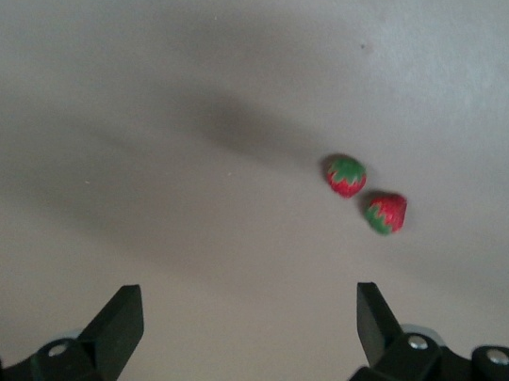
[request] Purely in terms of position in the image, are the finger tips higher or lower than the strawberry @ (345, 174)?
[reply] Lower
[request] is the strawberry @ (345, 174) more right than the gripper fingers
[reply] Yes
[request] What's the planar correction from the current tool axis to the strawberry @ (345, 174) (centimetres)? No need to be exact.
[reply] 7 cm right; 3 cm up
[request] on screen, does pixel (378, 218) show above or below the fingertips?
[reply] Above
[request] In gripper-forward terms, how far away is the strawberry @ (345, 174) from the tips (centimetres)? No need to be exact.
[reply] 13 cm
